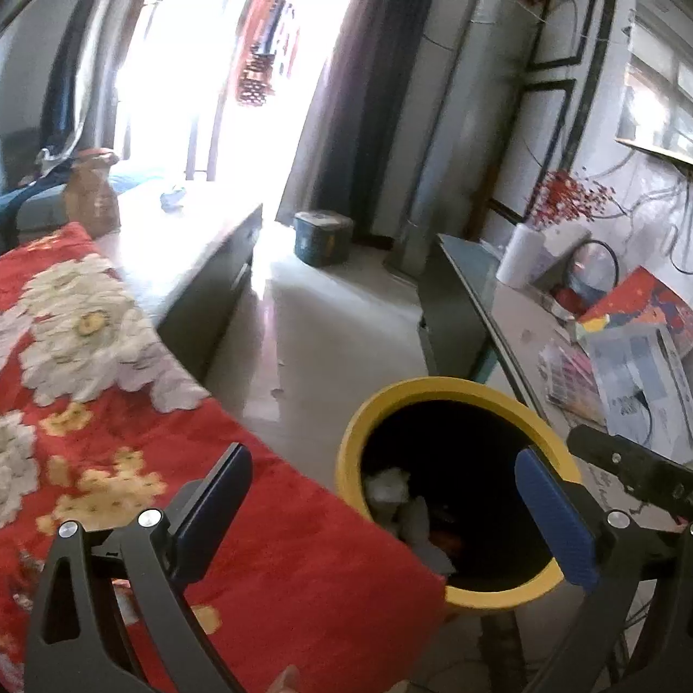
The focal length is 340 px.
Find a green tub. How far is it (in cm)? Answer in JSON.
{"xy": [322, 236], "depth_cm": 164.4}
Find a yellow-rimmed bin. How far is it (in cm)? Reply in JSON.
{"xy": [441, 387], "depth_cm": 39.3}
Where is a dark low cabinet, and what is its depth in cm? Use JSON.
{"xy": [212, 283], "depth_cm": 82.0}
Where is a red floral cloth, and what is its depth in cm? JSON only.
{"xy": [170, 435], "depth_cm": 18.8}
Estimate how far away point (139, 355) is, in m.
0.220
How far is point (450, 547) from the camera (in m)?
0.423
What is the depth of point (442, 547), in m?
0.420
